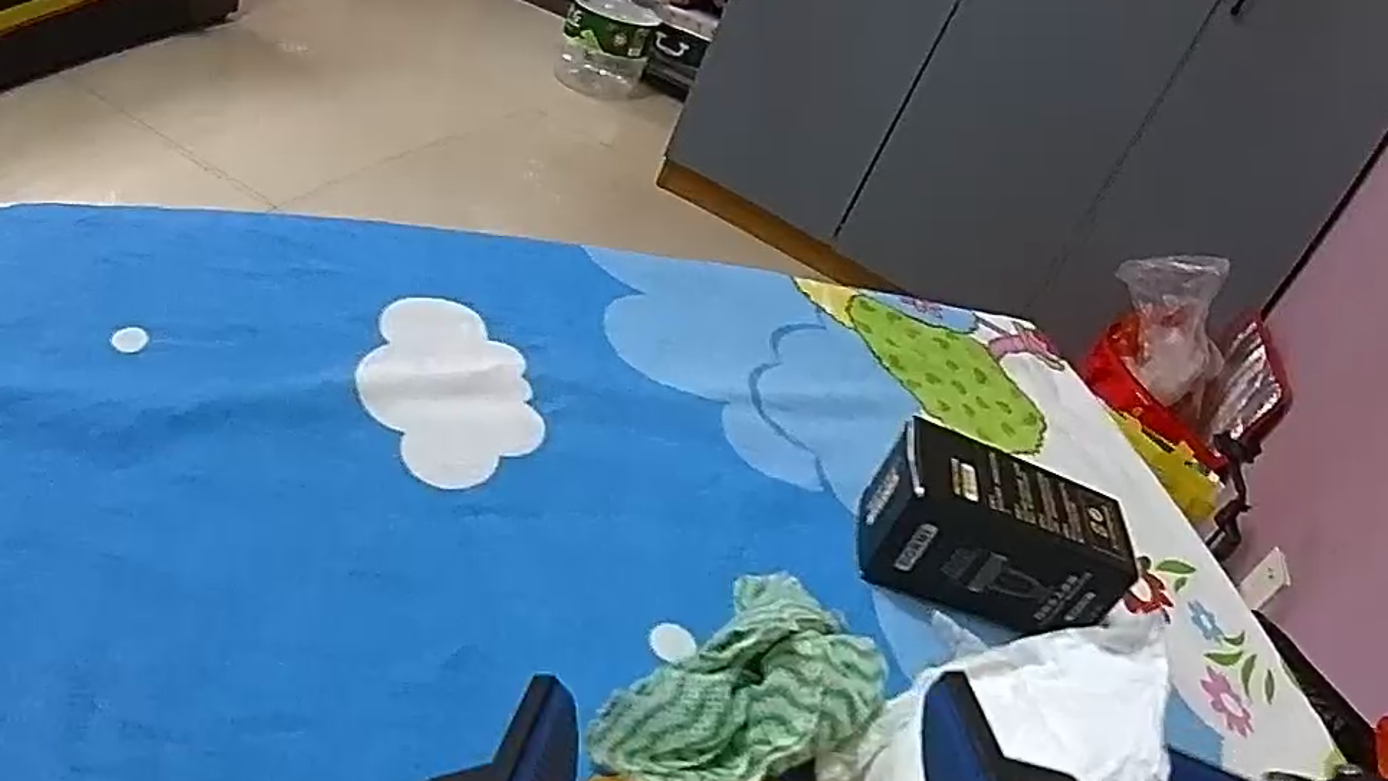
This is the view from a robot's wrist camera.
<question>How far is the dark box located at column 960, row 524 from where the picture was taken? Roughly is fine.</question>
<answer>26cm</answer>
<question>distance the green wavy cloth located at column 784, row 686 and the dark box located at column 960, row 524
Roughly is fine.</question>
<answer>9cm</answer>
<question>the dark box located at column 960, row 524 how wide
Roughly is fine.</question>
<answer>5cm</answer>
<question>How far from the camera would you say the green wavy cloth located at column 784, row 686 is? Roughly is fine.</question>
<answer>19cm</answer>
